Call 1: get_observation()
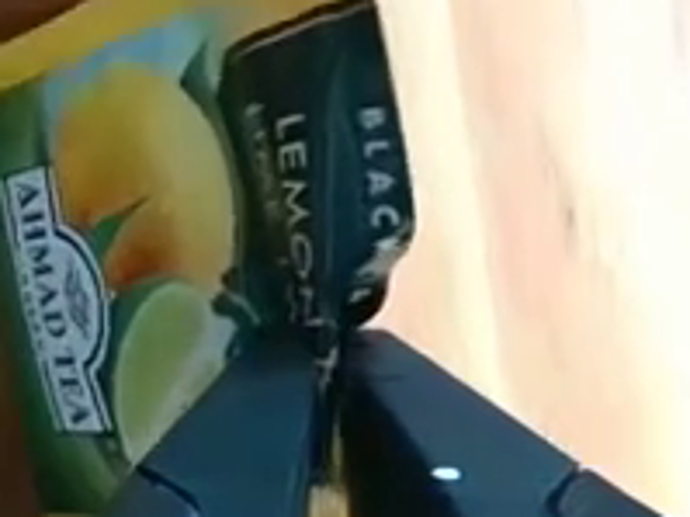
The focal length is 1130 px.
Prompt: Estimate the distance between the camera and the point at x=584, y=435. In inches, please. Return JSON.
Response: {"result_in": 8.2}

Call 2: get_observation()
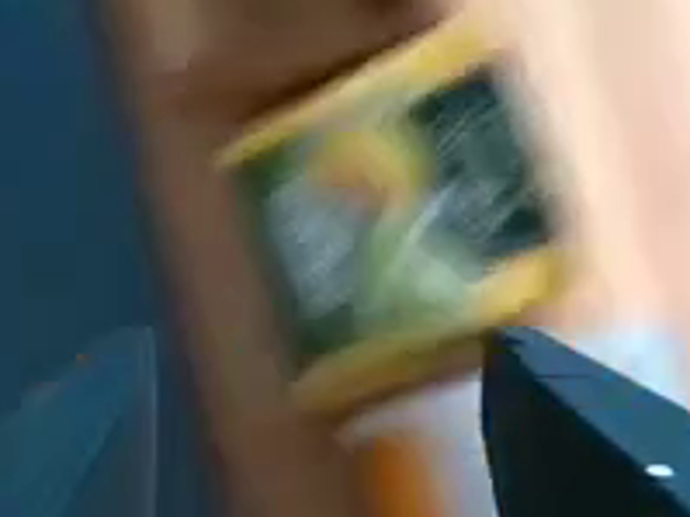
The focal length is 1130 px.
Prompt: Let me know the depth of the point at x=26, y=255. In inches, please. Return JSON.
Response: {"result_in": 11.1}

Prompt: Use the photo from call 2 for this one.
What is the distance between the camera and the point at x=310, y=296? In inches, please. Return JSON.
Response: {"result_in": 10.6}

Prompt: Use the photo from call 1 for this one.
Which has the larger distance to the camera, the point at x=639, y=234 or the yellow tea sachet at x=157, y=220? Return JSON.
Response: {"result": "point at x=639, y=234"}

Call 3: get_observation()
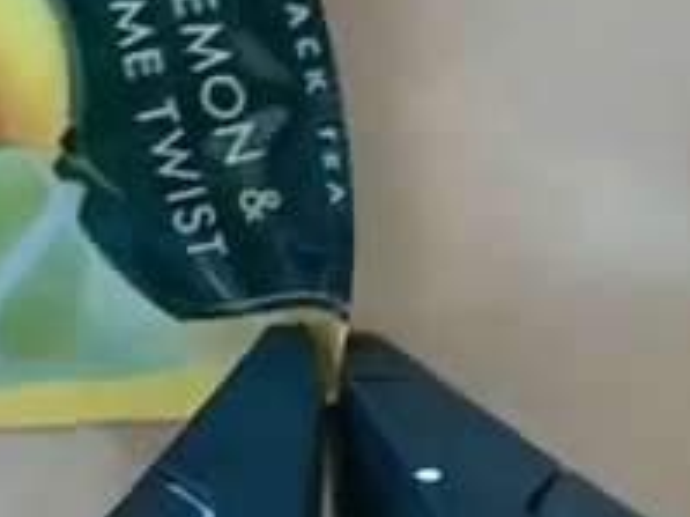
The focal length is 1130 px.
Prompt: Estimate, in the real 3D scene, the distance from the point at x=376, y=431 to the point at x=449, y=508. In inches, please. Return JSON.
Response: {"result_in": 0.5}

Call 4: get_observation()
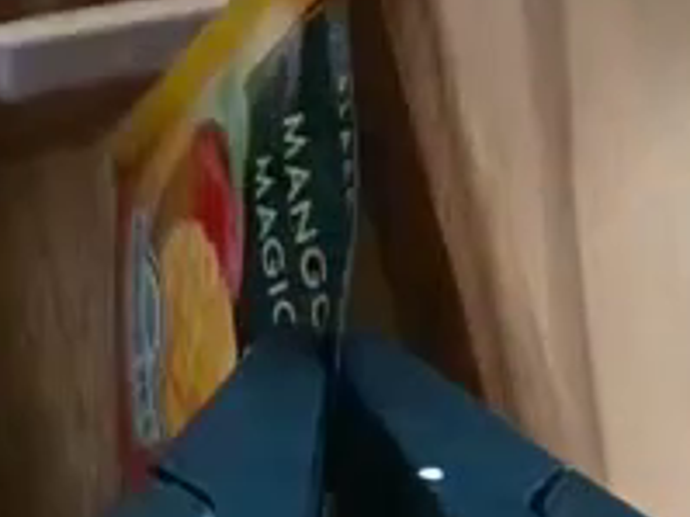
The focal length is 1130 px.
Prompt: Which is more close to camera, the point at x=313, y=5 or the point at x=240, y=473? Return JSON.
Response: {"result": "point at x=240, y=473"}

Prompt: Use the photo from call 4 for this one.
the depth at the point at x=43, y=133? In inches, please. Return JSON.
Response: {"result_in": 6.7}

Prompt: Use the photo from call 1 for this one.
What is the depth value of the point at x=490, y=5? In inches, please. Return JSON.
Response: {"result_in": 8.0}

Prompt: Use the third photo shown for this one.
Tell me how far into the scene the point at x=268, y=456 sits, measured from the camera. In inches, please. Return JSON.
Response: {"result_in": 3.0}

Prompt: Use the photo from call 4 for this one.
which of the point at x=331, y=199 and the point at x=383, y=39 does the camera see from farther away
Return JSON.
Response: {"result": "point at x=383, y=39"}

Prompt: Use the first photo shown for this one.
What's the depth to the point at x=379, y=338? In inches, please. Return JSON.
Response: {"result_in": 4.1}

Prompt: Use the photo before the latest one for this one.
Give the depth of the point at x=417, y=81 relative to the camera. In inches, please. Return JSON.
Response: {"result_in": 4.3}

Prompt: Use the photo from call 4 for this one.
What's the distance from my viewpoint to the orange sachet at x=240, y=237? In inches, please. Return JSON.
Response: {"result_in": 4.6}

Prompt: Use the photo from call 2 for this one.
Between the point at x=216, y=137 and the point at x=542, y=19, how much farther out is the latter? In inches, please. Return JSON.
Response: {"result_in": 3.0}

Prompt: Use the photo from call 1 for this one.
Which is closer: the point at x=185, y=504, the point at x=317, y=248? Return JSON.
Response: {"result": "point at x=185, y=504"}

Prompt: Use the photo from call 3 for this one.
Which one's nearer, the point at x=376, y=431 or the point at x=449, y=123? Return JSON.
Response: {"result": "point at x=376, y=431"}

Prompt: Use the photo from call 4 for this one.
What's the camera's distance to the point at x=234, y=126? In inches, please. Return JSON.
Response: {"result_in": 4.7}

